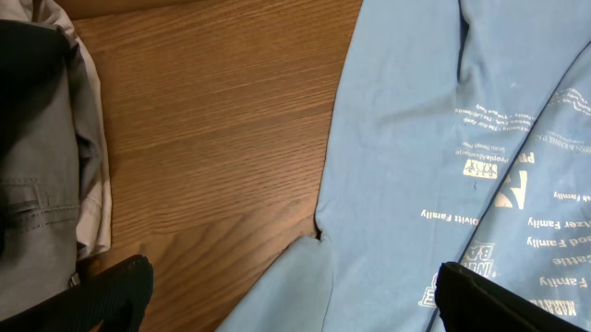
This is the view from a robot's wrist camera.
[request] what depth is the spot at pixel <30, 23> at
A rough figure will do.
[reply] Roughly 20 centimeters from the viewpoint.
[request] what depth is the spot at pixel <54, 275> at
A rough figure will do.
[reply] Roughly 19 centimeters from the viewpoint.
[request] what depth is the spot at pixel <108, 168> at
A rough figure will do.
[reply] Roughly 28 centimeters from the viewpoint.
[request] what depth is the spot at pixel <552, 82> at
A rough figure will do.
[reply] Roughly 38 centimeters from the viewpoint.
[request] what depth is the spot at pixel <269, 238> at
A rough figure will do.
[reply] Roughly 28 centimeters from the viewpoint.
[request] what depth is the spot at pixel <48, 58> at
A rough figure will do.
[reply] Roughly 20 centimeters from the viewpoint.
